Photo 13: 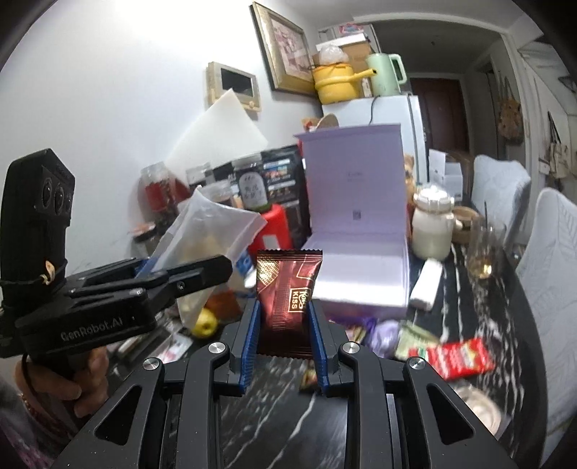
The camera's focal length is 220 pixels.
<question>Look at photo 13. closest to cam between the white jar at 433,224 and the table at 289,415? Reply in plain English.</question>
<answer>The table is closer.</answer>
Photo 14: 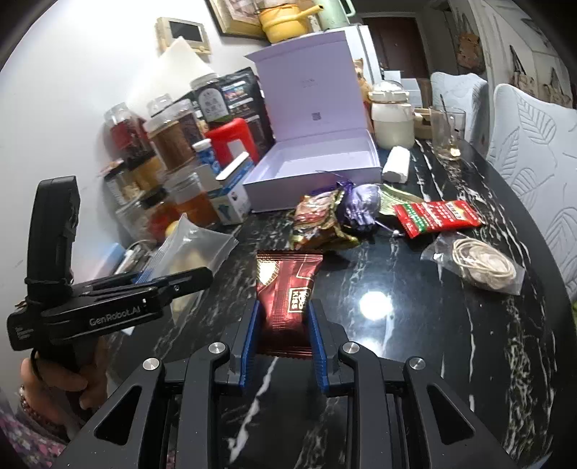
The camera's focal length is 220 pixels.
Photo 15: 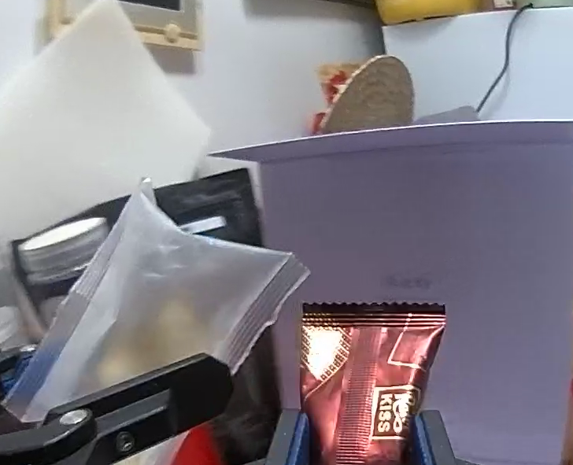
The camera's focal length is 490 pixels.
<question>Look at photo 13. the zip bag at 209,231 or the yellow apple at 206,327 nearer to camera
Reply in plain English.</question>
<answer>Closer: the zip bag</answer>
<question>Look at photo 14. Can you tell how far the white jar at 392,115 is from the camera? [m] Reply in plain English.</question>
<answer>It's about 0.362 meters away.</answer>
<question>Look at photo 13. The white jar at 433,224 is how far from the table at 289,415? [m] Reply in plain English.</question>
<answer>0.413 meters</answer>
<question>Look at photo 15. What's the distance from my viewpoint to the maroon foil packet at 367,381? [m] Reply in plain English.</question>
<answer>I'd say 0.120 meters.</answer>
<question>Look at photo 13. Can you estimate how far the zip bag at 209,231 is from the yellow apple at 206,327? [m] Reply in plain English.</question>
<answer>Straight line: 0.254 meters.</answer>
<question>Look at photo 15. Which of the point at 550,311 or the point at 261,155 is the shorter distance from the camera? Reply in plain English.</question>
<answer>The point at 550,311 is closest.</answer>
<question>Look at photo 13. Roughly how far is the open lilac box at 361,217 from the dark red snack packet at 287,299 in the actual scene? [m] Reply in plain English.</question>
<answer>The distance is about 0.391 meters.</answer>
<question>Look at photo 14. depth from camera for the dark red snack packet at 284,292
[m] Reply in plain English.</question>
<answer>I'd say 0.123 meters.</answer>
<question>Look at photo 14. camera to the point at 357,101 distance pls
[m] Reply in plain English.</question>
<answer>Close to 0.390 meters.</answer>
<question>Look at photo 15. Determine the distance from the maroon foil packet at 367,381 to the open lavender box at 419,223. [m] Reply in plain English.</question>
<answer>approx 0.193 meters</answer>
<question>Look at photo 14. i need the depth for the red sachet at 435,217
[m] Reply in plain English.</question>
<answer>It's roughly 0.227 meters from the lens.</answer>
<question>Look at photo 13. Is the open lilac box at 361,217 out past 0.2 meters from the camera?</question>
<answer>Yes.</answer>
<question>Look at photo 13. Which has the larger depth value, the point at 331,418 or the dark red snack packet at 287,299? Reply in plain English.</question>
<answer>My answer is the point at 331,418.</answer>
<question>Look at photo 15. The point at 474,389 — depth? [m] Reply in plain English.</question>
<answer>About 0.292 meters.</answer>
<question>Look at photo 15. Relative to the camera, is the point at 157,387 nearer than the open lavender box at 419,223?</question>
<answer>Yes.</answer>
